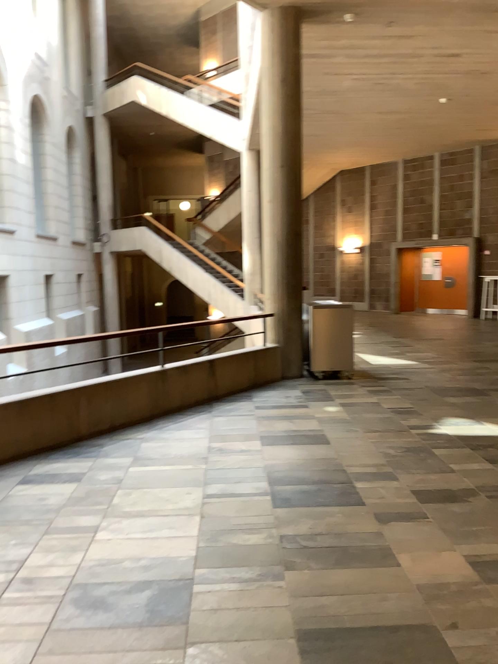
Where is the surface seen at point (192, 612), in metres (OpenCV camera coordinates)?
(-0.25, 1.28, 2.45)

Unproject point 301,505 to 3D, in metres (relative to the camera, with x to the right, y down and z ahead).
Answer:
(0.33, 1.14, 3.49)

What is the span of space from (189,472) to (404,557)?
1.79 metres

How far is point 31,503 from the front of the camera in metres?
3.63

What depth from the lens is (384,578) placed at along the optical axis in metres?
2.66

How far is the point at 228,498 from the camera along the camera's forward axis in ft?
11.9

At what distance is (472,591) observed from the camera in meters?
2.54

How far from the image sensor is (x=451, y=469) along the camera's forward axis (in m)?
4.03

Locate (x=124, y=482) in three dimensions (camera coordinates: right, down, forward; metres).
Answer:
(-0.88, 1.13, 3.94)

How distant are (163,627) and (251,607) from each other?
40cm

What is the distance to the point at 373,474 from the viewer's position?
3975 millimetres

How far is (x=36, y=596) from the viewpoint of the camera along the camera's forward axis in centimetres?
258

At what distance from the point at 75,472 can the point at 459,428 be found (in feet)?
10.8

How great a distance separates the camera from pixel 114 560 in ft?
9.52

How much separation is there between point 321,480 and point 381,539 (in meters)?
0.90

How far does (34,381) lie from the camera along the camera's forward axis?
4.77m
